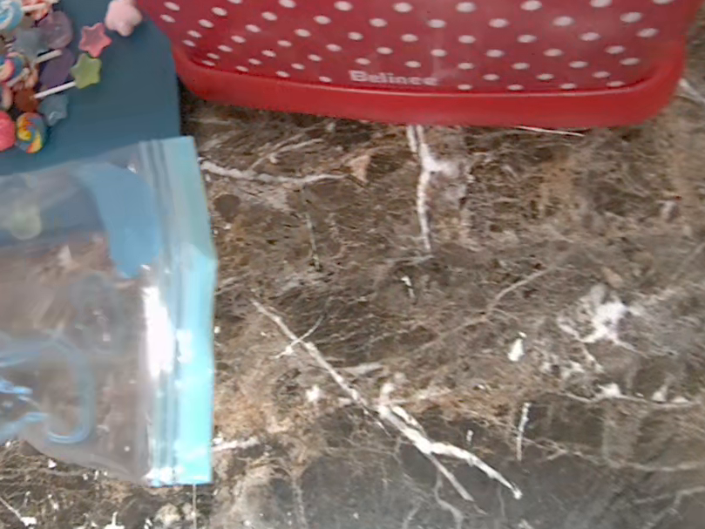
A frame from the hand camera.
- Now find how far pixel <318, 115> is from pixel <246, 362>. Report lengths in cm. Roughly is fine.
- 14 cm
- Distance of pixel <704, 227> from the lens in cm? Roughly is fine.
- 31 cm
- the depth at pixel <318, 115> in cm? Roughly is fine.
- 33 cm
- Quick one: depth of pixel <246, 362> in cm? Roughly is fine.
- 34 cm
